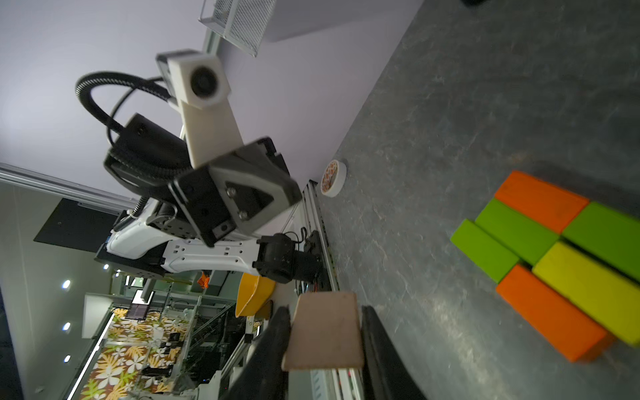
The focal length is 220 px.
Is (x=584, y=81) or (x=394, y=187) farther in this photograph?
(x=394, y=187)

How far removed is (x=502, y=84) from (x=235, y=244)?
19.90 inches

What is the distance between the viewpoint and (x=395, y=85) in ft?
1.593

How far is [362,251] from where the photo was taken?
1.384 feet

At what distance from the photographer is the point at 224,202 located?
0.183 m

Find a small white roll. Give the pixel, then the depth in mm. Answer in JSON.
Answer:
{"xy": [333, 177], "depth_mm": 592}

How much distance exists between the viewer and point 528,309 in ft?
0.583

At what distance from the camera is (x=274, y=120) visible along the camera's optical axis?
25.81 inches

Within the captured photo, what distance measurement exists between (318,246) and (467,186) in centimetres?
37.0

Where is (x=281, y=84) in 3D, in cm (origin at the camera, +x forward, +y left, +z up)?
(60.6, 10.7, 27.7)

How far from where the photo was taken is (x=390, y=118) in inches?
18.37

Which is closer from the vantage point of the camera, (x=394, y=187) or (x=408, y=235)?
(x=408, y=235)

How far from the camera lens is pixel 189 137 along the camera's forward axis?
6.64 inches

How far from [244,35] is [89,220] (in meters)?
0.812

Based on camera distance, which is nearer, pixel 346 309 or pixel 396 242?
pixel 346 309

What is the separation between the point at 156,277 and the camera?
0.407 m

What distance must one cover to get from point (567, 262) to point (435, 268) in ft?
0.434

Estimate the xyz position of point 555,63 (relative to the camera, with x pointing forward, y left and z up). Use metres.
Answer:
(0.236, -0.247, 0.129)
